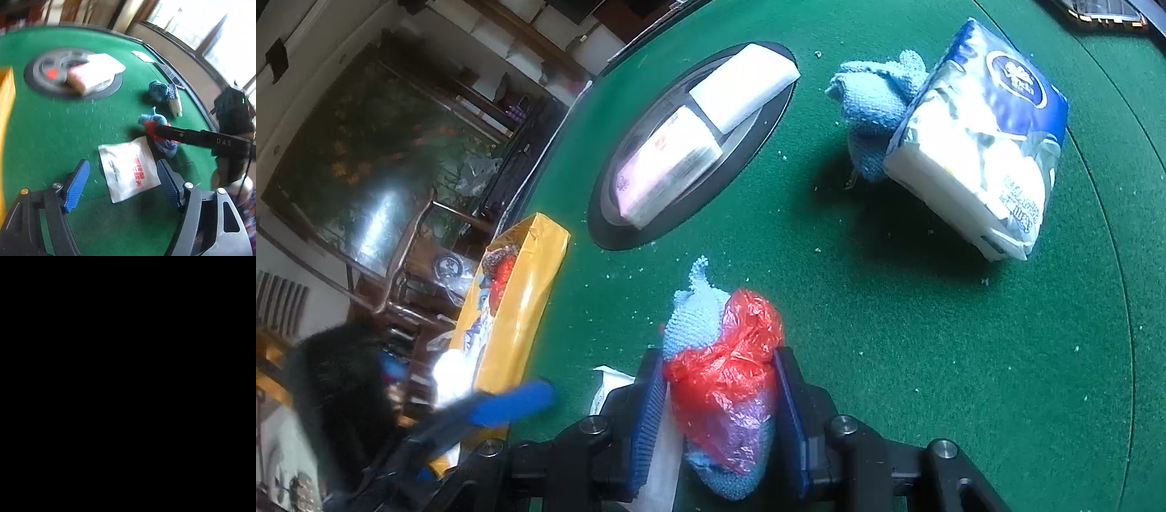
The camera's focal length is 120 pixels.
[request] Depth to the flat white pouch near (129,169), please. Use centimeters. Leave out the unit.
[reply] 15.1
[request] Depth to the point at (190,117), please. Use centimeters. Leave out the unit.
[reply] 31.8
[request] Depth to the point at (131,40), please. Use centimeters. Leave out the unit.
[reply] 55.7
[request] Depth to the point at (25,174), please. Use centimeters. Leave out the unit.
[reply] 8.8
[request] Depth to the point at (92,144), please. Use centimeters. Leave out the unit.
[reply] 14.8
